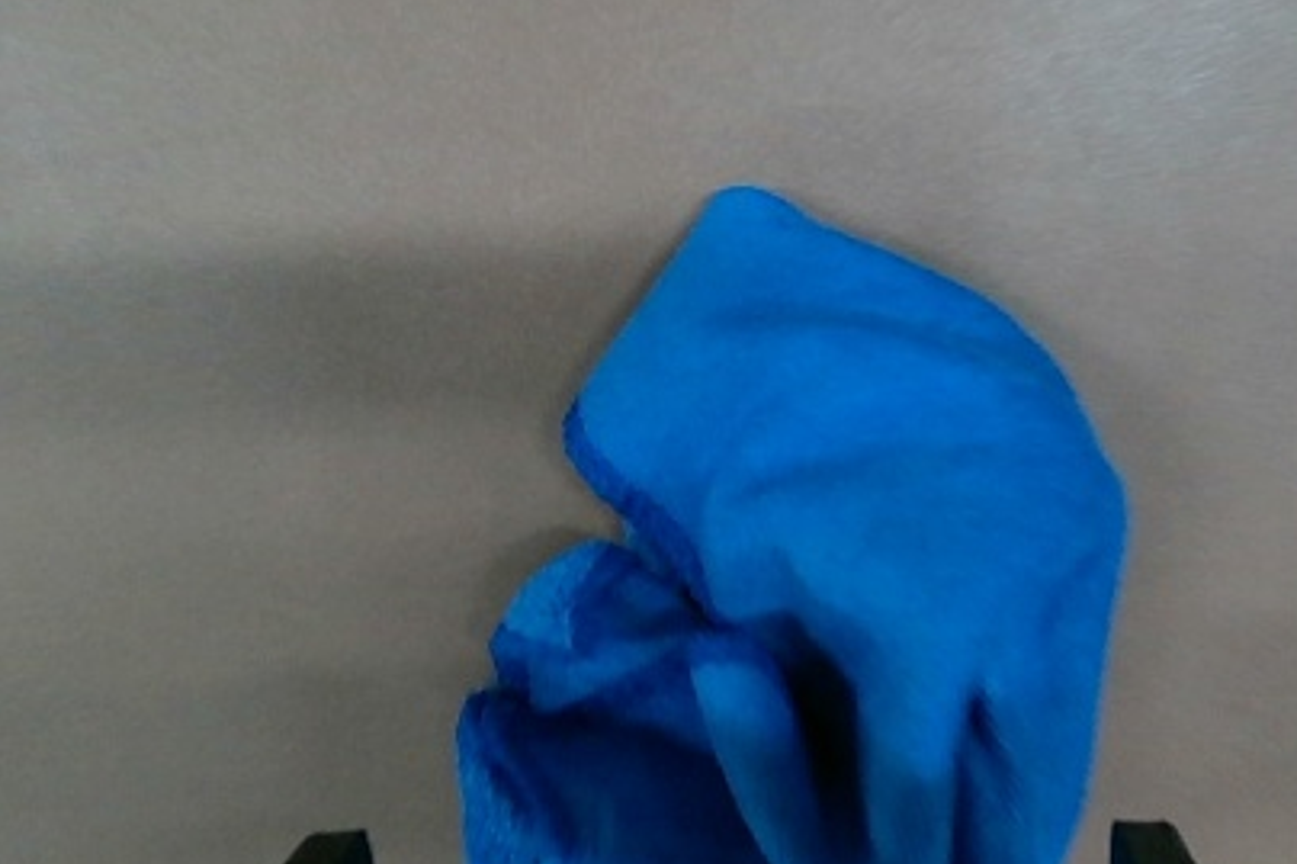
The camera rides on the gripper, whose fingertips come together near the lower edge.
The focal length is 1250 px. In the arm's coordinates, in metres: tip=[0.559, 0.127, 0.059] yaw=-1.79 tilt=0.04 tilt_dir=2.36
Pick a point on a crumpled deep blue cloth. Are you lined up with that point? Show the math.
Crumpled deep blue cloth: pixel (820, 682)
Spot straight below the gripper: (745, 846)
Error right in the picture ≈ 0.010 m
Error up in the picture ≈ 0.019 m
Picture right, in the arm's axes = (cos(yaw), sin(yaw)) = (cos(-1.79), sin(-1.79)) = (-0.217, -0.976)
Picture up, in the arm's axes = (-sin(yaw), cos(yaw)) = (0.976, -0.217)
Move = error right × picture right + error up × picture up = 0.010 × (-0.217, -0.976) + 0.019 × (0.976, -0.217) = (0.016, -0.014) m
Target = tip + move = (0.559, 0.127) + (0.016, -0.014) = (0.575, 0.113) m
Length of the move = √(0.016² + (-0.014)²) = 0.021 m
Lined up (within 0.02 m)? 0.021 ≥ 0.02, so no
